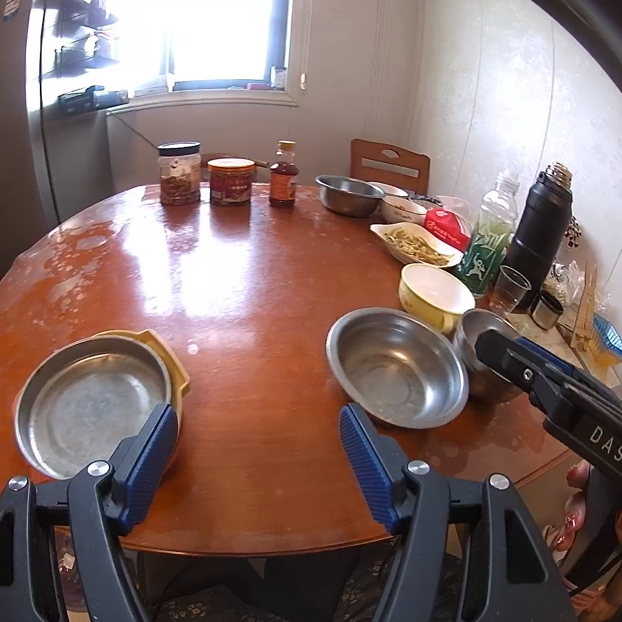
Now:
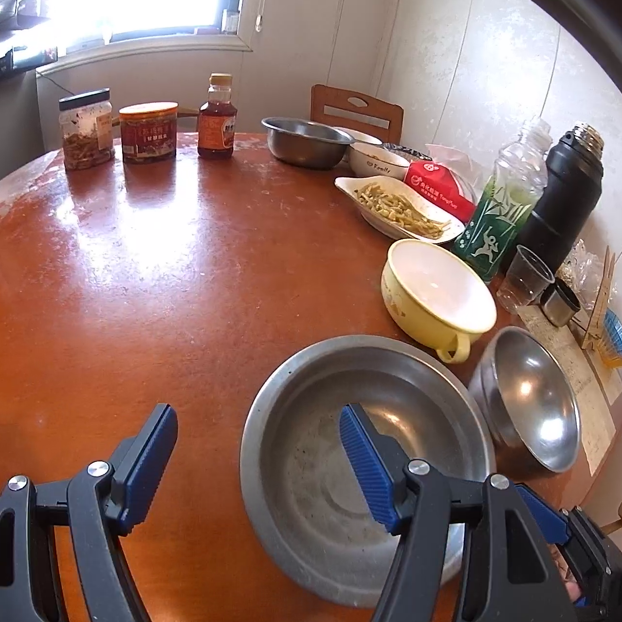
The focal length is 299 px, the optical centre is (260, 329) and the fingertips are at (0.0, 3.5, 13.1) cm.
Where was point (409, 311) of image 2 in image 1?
[414, 303]
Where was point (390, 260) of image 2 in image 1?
[403, 276]
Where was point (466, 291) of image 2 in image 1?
[458, 296]
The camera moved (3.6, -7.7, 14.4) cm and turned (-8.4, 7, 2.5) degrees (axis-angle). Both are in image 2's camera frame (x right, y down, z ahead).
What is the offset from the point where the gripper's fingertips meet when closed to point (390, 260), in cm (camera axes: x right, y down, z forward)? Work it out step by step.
In image 1: (403, 276)
Lens distortion: too large to triangulate
Depth ~ 21.9 cm
Right of the camera ~ 10.3 cm
Down from the camera ~ -5.5 cm
Offset = (right, down, depth) - fingertips = (10.3, -5.5, 21.9) - (0.0, 3.5, 13.1) = (10.3, -9.0, 8.8) cm
Between the fingers? no
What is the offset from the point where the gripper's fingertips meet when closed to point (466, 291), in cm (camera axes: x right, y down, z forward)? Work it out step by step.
In image 1: (458, 296)
Lens distortion: too large to triangulate
Depth ~ 23.6 cm
Right of the camera ~ 19.8 cm
Down from the camera ~ -3.7 cm
Offset = (right, down, depth) - fingertips = (19.8, -3.7, 23.6) - (0.0, 3.5, 13.1) = (19.8, -7.2, 10.5) cm
Between the fingers? no
